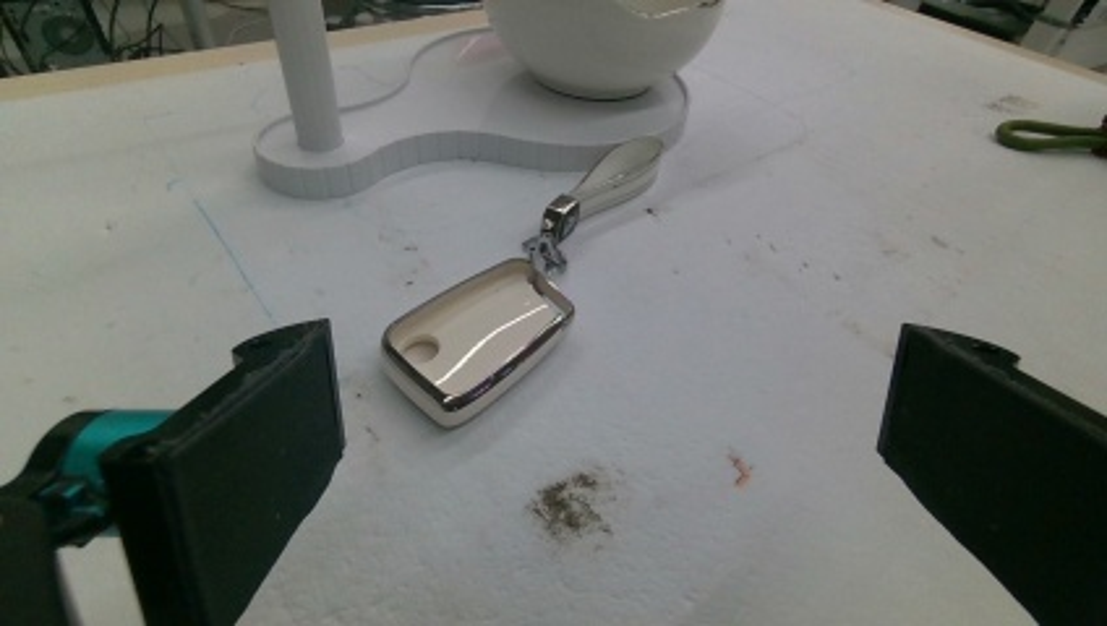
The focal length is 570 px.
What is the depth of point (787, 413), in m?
0.20
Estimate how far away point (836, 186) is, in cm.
31.2
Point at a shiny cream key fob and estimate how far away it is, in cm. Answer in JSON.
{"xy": [466, 345], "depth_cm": 19.0}
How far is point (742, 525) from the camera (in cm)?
16.6
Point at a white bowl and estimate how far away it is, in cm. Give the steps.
Position in the image: (596, 48)
Edges: (507, 49), (701, 49)
Apparent span = 701 − 507 = 194 px
True span ≈ 10.4 cm
Depth = focal length × true span / apparent span = 570 × 10.4 / 194 = 30.6 cm
